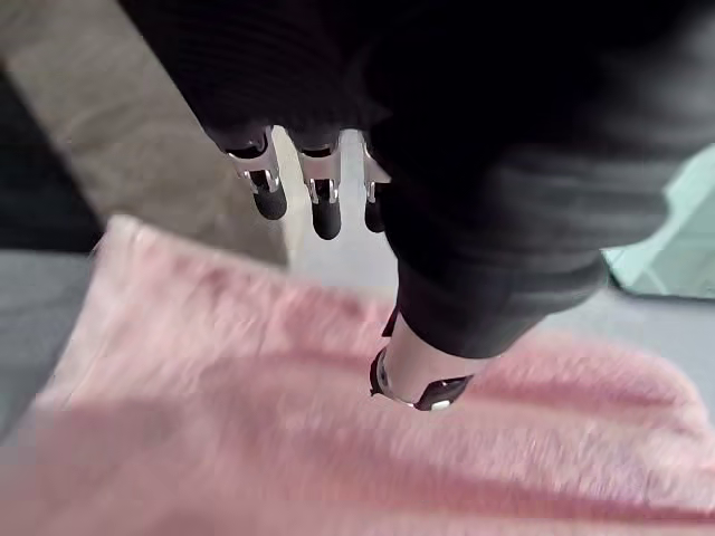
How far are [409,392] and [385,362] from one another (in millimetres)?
12

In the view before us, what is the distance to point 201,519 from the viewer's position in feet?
0.52

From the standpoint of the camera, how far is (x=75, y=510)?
15.0 centimetres

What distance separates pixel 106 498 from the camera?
15.8cm

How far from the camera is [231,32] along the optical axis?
6.1 cm

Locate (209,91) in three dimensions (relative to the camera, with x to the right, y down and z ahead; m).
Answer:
(-0.035, -0.043, 0.076)

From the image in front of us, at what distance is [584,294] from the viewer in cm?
6.7

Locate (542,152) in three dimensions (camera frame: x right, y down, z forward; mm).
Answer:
(25, -18, 48)

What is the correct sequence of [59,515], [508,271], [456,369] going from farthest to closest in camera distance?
[59,515], [456,369], [508,271]

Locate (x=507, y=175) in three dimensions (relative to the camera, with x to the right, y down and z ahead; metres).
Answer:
(0.022, -0.016, 0.052)

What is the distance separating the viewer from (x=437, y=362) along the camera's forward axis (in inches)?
3.58

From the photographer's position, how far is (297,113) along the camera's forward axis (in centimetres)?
7.6

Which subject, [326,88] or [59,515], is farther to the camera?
[59,515]

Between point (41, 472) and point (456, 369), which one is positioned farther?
point (41, 472)

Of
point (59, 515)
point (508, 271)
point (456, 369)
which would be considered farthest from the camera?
point (59, 515)

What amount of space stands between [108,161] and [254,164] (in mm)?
176

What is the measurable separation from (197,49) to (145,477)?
0.623 feet

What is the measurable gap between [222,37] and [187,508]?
189mm

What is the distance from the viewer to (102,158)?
0.24 m

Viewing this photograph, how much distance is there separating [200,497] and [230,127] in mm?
169

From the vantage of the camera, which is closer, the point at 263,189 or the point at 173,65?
the point at 173,65

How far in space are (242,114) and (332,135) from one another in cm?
4.4

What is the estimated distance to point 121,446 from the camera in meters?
0.17
